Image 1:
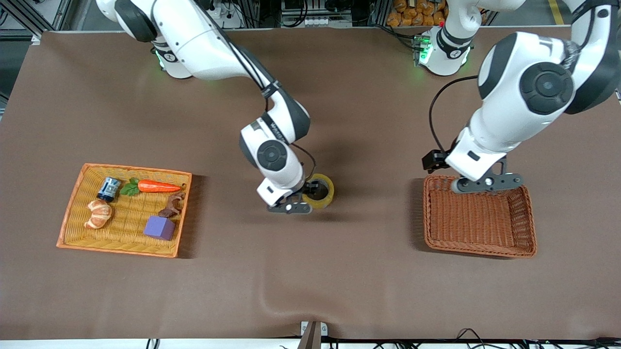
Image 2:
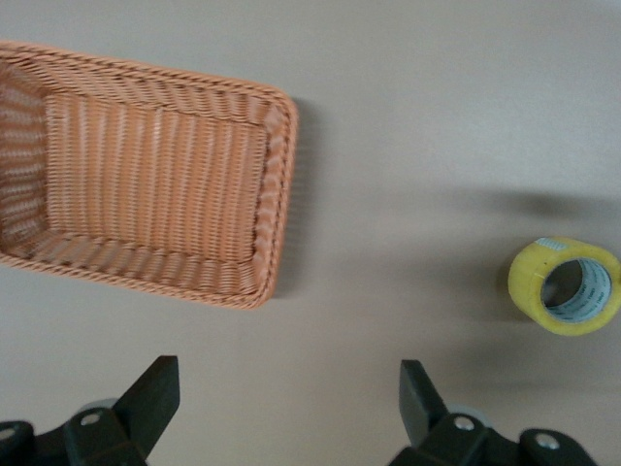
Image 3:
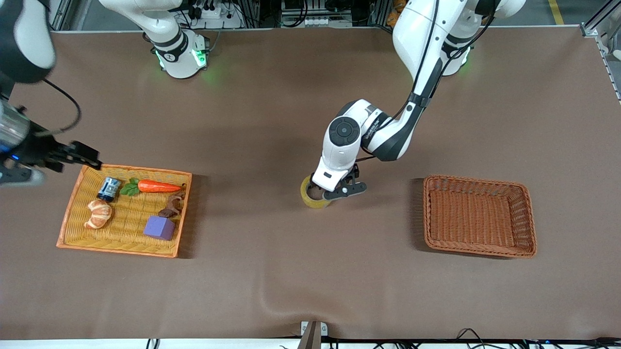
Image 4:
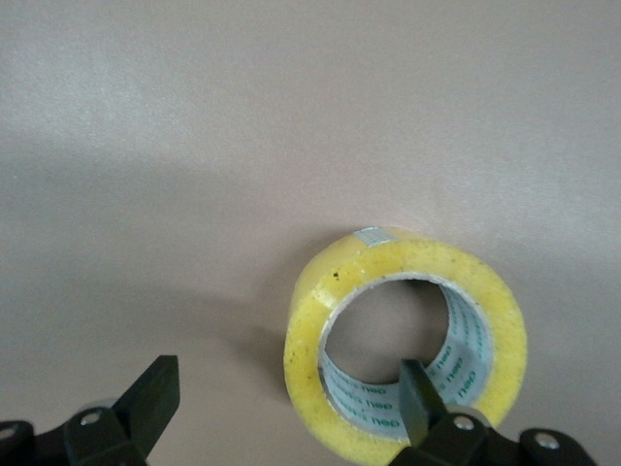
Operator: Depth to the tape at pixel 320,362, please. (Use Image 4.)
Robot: 16.8 cm
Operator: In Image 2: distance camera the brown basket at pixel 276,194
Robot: 40.5 cm
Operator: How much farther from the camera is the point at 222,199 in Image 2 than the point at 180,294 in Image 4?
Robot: 25.3 cm
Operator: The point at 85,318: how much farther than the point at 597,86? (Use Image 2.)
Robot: 7.9 cm
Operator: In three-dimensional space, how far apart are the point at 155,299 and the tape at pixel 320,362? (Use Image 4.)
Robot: 10.2 cm
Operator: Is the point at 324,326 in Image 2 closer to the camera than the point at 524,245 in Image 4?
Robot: no
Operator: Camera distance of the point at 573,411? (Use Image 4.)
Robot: 22.2 cm
